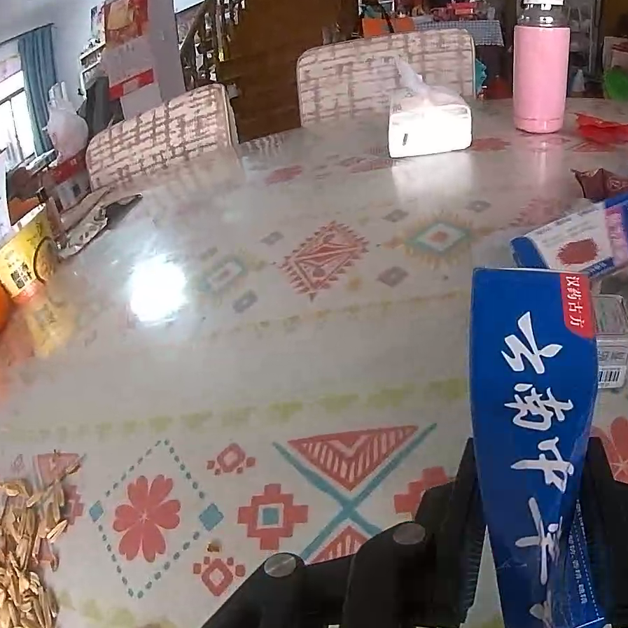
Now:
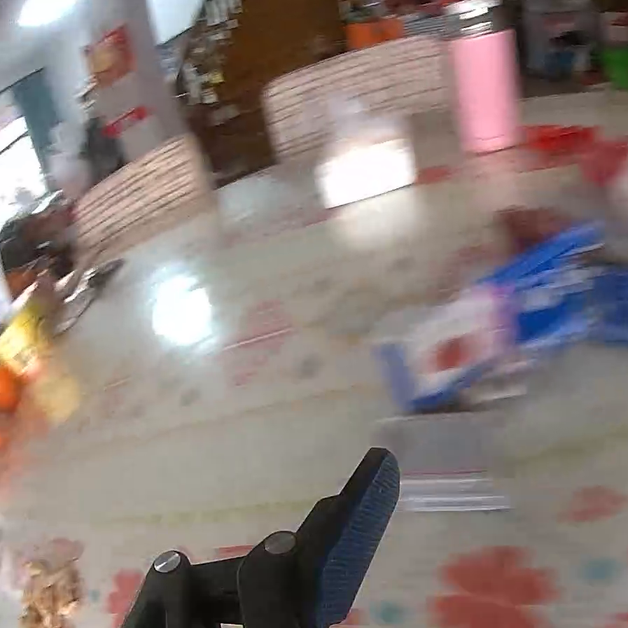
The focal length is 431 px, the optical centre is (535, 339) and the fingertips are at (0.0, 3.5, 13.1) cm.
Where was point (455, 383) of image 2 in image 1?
[585, 274]
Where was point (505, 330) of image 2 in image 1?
[621, 241]
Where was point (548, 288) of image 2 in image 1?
out of view
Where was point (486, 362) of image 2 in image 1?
[609, 261]
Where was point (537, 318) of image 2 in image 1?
out of view
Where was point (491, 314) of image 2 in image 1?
[609, 227]
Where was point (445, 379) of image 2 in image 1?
[574, 270]
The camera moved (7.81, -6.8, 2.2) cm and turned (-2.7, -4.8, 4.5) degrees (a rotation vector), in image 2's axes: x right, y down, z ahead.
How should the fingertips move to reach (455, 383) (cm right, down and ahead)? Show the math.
Match in image 1: (585, 274)
Lens distortion: small
With the camera's turn undone = (585, 274) rotated by (2.7, 4.8, -4.5) degrees = (616, 247)
Parallax in x = 616 − 455 = 161 px
Pixels from centre = 616 − 535 = 81 px
Depth = (focal length × move right − pixels from centre × move ahead) / parallax = (431 × 7.81 − 81 × 2.2) / 161 = (3366.11 − 178.2) / 161 = 3187.91 / 161 = 19.8 cm
Right of the camera = (x − centre x) × depth / focal length = (455 − 535) × 19.8 / 431 = -3.7 cm
Down from the camera = (y − centre y) × depth / focal length = (383 − 339) × 19.8 / 431 = 2.0 cm
Offset = (right, down, depth) − fingertips = (-3.7, 2.0, 19.8) − (0.0, 3.5, 13.1) = (-3.7, -1.5, 6.7) cm
Would the fingertips close on that exact spot? no
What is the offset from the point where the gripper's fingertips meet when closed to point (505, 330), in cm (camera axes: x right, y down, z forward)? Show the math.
Match in image 1: (621, 241)
Lens distortion: small
With the camera's turn undone = (621, 241) rotated by (2.7, 4.8, -4.5) degrees = (651, 209)
Parallax in x = 651 − 505 = 146 px
Pixels from centre = 651 − 535 = 116 px
Depth = (focal length × move right − pixels from centre × move ahead) / parallax = (431 × 7.81 − 116 × 2.2) / 146 = (3366.11 − 255.2) / 146 = 3110.91 / 146 = 21.3 cm
Right of the camera = (x − centre x) × depth / focal length = (505 − 535) × 21.3 / 431 = -1.5 cm
Down from the camera = (y − centre y) × depth / focal length = (330 − 339) × 21.3 / 431 = -0.4 cm
Offset = (right, down, depth) − fingertips = (-1.5, -0.4, 21.3) − (0.0, 3.5, 13.1) = (-1.5, -3.9, 8.2) cm
Would the fingertips close on that exact spot? no
